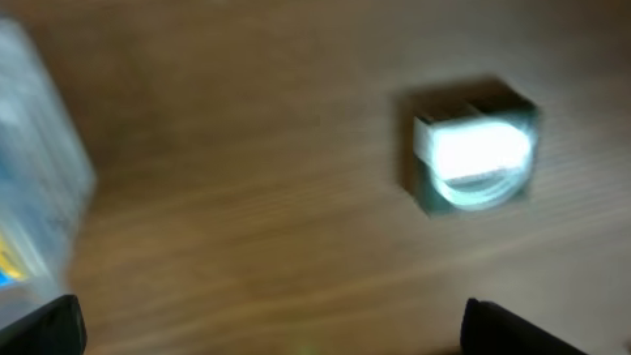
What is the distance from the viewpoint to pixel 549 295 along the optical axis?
37.8 cm

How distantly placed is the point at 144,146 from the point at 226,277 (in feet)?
0.372

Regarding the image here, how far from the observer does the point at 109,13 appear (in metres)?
0.196

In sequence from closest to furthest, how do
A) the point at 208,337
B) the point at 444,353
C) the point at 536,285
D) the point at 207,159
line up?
the point at 207,159 < the point at 208,337 < the point at 536,285 < the point at 444,353

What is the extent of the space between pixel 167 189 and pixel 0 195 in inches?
3.69

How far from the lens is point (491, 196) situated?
0.878 feet

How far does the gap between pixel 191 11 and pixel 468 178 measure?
0.596 ft

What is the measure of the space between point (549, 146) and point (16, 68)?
32.0 cm

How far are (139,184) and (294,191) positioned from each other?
0.313ft

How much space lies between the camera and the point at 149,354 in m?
0.325

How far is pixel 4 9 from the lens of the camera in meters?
0.186

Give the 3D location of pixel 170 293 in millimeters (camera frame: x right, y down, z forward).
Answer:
(-103, 82, 296)

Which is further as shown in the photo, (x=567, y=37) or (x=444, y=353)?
(x=444, y=353)

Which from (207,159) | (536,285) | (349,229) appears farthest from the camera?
(536,285)

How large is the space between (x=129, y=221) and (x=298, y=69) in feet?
0.461

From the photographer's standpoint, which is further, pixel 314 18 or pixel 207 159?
pixel 207 159

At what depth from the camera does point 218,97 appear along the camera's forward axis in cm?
22.9

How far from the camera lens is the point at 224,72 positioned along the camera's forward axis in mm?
223

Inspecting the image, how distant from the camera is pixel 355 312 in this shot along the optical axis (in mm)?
342

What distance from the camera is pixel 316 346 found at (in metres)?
0.355

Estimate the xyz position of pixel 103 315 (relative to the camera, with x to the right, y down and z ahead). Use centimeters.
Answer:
(-15.2, 9.9, 29.6)

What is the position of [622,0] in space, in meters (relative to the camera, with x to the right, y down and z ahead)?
(0.174, -0.101, 0.248)

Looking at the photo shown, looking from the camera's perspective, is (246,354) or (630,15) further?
(246,354)
